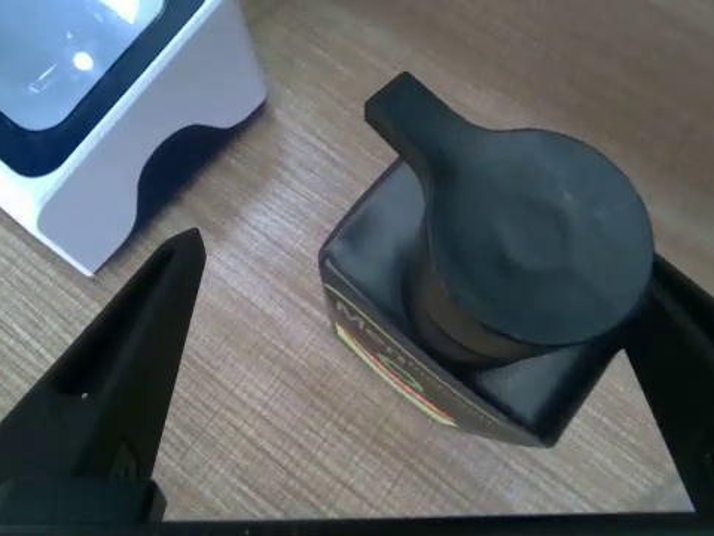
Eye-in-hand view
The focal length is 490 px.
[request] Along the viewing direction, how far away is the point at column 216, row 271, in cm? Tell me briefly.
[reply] Around 19.9 cm.
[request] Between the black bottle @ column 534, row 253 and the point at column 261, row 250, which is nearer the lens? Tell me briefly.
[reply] The black bottle @ column 534, row 253.
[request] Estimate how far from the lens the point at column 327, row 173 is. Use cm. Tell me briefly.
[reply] Maybe 21.1 cm.
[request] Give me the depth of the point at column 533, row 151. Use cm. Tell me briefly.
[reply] The depth is 6.7 cm.
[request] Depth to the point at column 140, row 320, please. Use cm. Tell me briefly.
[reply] Around 9.0 cm.
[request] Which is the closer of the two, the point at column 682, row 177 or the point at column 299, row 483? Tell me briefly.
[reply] the point at column 299, row 483
